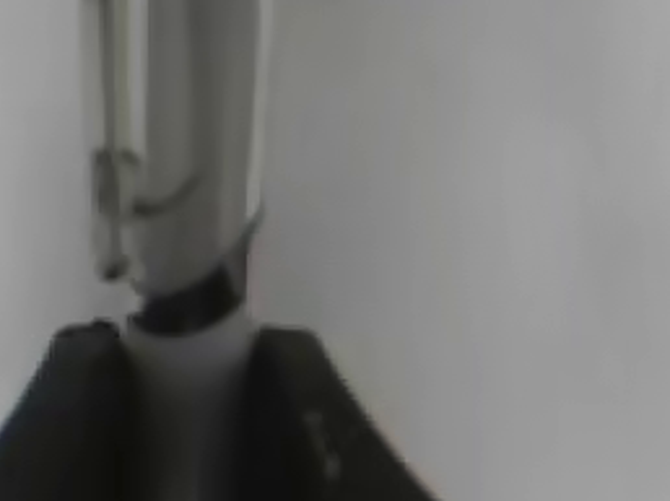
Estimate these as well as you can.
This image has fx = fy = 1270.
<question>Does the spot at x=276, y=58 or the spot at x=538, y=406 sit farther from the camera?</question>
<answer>spot at x=538, y=406</answer>
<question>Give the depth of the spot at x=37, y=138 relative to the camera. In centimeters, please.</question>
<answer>18.5</answer>
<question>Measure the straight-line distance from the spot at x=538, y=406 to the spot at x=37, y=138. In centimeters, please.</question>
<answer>9.3</answer>
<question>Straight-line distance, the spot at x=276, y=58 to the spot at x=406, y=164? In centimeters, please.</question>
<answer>2.7</answer>
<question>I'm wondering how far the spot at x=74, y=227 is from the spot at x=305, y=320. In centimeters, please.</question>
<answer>4.0</answer>
